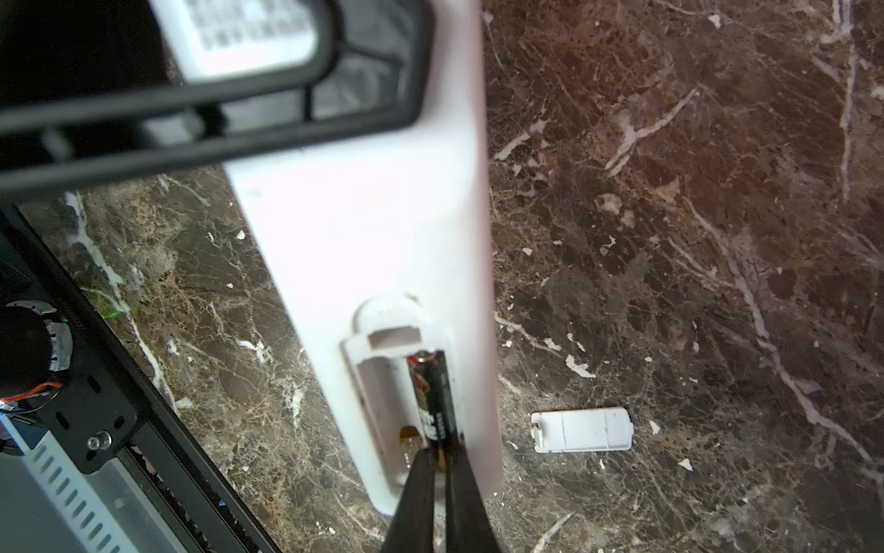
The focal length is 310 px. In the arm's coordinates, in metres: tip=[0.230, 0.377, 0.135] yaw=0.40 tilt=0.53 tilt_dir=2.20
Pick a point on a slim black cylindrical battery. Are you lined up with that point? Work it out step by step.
Slim black cylindrical battery: at (428, 369)
Going straight down, the gripper lands at: (458, 373)
Offset right in the picture ≈ 0.002 m
Offset up in the picture ≈ 0.031 m
Picture right, in the arm's axes = (cos(yaw), sin(yaw)) = (cos(0.40), sin(0.40)) = (0.921, 0.389)
Picture up, in the arm's axes = (-sin(yaw), cos(yaw)) = (-0.389, 0.921)
Move = offset right × picture right + offset up × picture up = 0.002 × (0.921, 0.389) + 0.031 × (-0.389, 0.921) = (-0.010, 0.029) m
Goal = tip + move = (0.230, 0.377) + (-0.010, 0.029) = (0.220, 0.406) m
Distance to move = √((-0.010)² + 0.029²) = 0.031 m
Lined up (within 0.02 m)? 0.031 ≥ 0.02, so no
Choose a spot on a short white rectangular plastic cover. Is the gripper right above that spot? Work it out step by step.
Short white rectangular plastic cover: at (584, 429)
Going straight down, the gripper lands at: (458, 373)
Offset right in the picture ≈ 0.083 m
Offset up in the picture ≈ -0.033 m
Picture right, in the arm's axes = (cos(yaw), sin(yaw)) = (cos(0.40), sin(0.40)) = (0.921, 0.389)
Picture up, in the arm's axes = (-sin(yaw), cos(yaw)) = (-0.389, 0.921)
Move = offset right × picture right + offset up × picture up = 0.083 × (0.921, 0.389) + (-0.033) × (-0.389, 0.921) = (0.089, 0.002) m
Goal = tip + move = (0.230, 0.377) + (0.089, 0.002) = (0.319, 0.379) m
Distance to move = √(0.089² + 0.002²) = 0.089 m
Lined up (within 0.02 m)? 0.089 ≥ 0.02, so no
